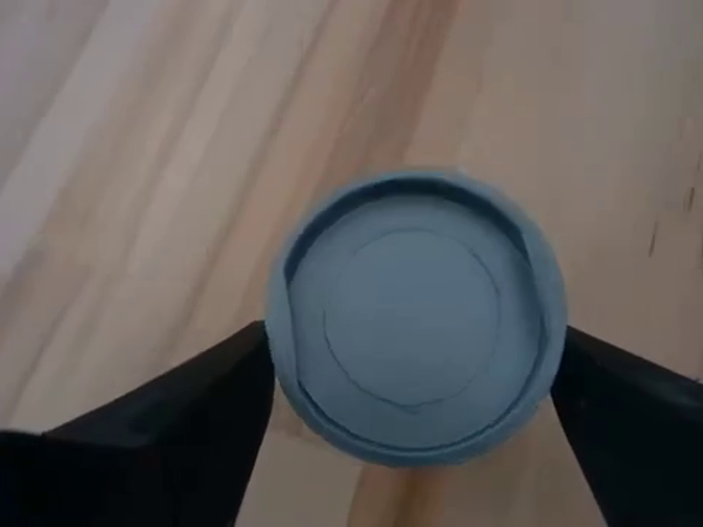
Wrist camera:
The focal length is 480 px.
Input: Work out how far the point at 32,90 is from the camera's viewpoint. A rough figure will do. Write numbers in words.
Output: Twenty centimetres.
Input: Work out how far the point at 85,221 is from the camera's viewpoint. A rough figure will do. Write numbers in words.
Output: Eighteen centimetres.
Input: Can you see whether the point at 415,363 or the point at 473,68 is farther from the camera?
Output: The point at 473,68.
